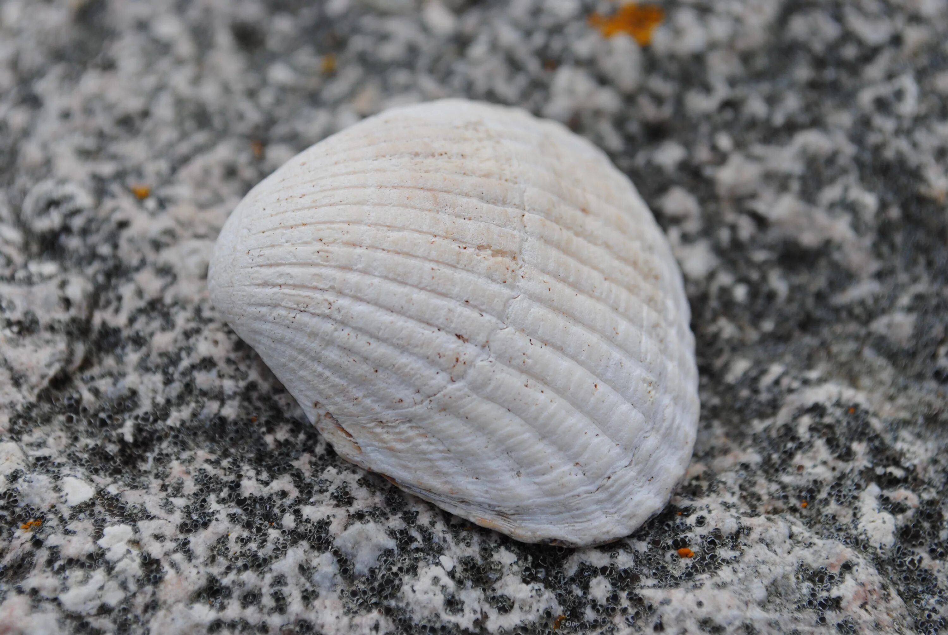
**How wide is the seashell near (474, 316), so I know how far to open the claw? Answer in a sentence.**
The real-world width of the seashell near (474, 316) is close to 3.4 cm.

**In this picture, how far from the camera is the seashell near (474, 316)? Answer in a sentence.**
The estimated depth of the seashell near (474, 316) from the camera is 6.4 cm.

